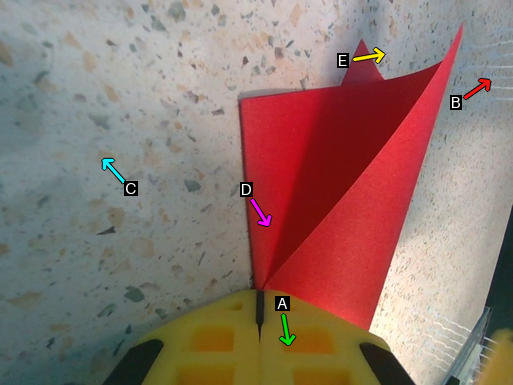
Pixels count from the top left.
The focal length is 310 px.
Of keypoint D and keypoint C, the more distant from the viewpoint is keypoint D.
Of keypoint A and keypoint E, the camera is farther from keypoint E.
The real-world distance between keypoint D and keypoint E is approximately 7.9 cm.
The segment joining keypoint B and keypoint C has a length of 27.0 cm.
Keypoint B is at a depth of 22.5 cm.
